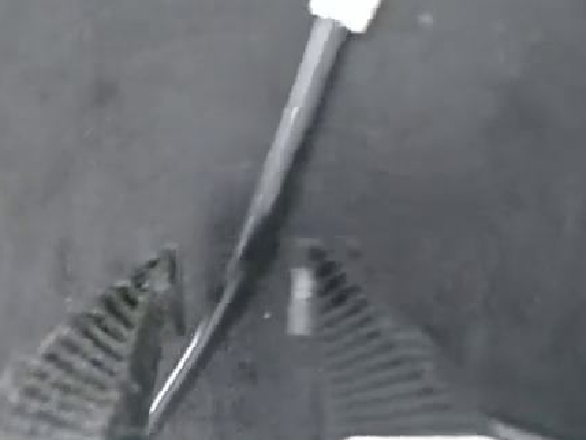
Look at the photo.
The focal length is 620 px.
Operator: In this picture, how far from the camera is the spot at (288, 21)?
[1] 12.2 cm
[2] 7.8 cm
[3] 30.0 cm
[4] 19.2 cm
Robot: [1]
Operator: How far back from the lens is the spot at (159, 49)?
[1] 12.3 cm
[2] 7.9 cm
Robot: [1]
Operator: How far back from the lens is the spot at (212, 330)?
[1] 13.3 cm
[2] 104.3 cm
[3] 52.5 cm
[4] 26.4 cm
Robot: [1]
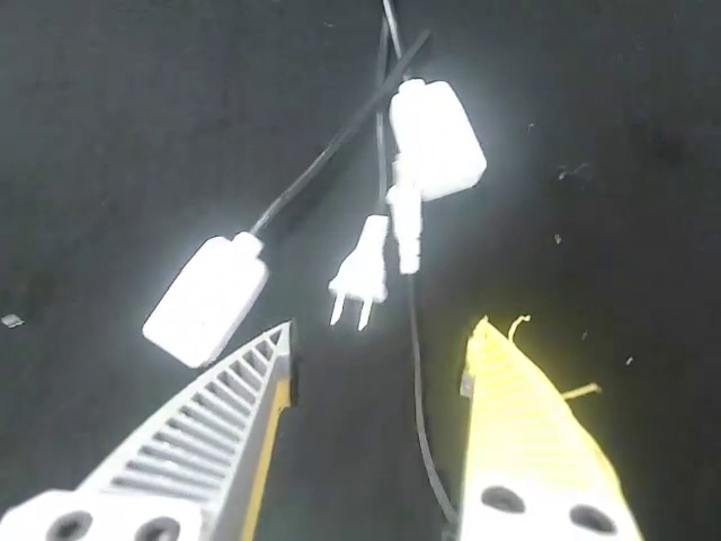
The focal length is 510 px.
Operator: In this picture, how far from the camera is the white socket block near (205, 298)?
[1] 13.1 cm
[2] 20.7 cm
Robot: [2]
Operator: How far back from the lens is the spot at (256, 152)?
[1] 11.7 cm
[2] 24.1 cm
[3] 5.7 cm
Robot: [2]
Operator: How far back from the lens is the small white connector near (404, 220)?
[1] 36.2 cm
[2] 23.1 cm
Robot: [2]
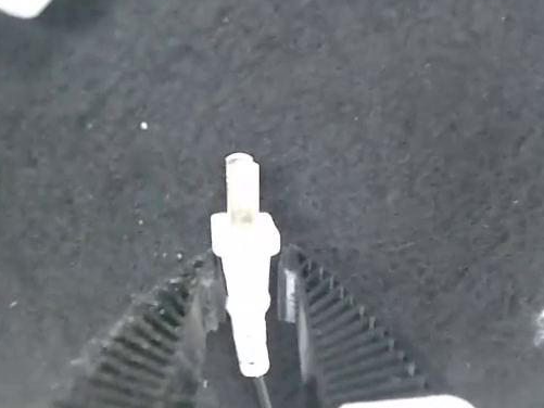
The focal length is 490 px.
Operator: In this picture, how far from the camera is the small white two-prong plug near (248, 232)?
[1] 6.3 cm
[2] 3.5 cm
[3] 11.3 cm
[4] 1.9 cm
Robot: [3]
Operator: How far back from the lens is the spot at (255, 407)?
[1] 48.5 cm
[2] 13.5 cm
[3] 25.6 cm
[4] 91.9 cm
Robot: [2]
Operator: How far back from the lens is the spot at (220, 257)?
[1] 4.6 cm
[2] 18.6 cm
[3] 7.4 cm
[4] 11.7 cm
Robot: [4]
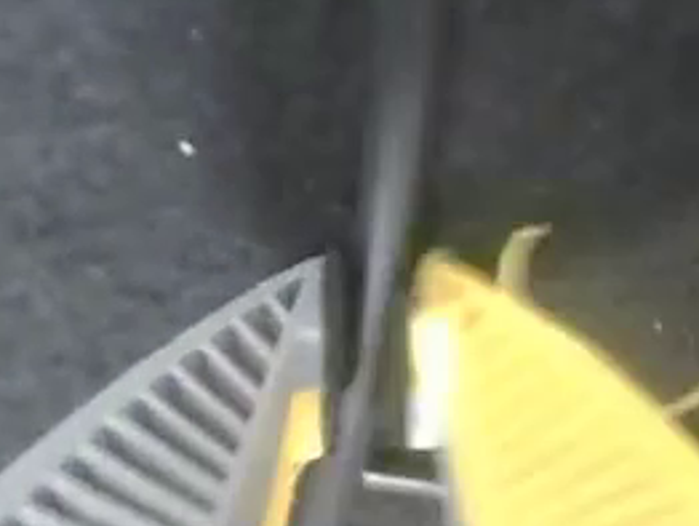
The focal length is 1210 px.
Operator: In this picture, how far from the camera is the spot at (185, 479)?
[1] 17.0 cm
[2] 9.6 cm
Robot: [2]
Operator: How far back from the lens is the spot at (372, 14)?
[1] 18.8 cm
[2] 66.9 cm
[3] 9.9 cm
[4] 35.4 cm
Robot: [3]
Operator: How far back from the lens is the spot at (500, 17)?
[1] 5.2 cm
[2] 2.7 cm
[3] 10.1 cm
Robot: [3]
